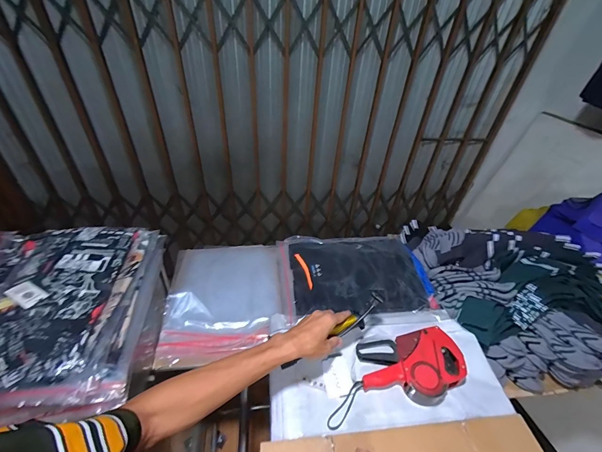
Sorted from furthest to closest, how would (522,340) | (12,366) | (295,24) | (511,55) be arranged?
(511,55), (295,24), (522,340), (12,366)

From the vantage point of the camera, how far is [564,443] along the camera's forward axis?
4.101 feet

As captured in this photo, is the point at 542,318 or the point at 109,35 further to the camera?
the point at 109,35

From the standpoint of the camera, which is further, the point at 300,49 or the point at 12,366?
the point at 300,49

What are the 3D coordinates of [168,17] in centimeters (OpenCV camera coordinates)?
(-57.4, -89.9, 124.6)

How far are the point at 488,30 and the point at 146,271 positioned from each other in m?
1.753

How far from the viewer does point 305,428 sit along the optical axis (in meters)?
0.535

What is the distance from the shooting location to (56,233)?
0.667 m

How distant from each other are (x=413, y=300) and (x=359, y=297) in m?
0.154

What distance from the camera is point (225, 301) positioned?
871 mm

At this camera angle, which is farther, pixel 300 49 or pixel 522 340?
pixel 300 49

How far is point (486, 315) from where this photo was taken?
69.2cm

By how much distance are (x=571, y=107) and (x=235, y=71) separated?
1552 mm

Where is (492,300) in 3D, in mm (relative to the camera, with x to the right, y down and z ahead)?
(475, 184, 715)

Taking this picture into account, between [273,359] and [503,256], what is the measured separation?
754 millimetres

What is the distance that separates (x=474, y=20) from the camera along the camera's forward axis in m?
1.322

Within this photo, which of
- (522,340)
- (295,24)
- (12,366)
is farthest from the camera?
(295,24)

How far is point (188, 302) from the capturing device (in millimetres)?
821

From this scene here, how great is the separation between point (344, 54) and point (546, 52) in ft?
2.985

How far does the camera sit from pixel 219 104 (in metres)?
1.548

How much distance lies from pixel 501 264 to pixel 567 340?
0.722 ft

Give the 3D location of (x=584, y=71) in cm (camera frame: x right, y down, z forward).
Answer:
(118.9, -64.5, 120.8)

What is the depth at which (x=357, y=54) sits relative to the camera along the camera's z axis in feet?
4.567
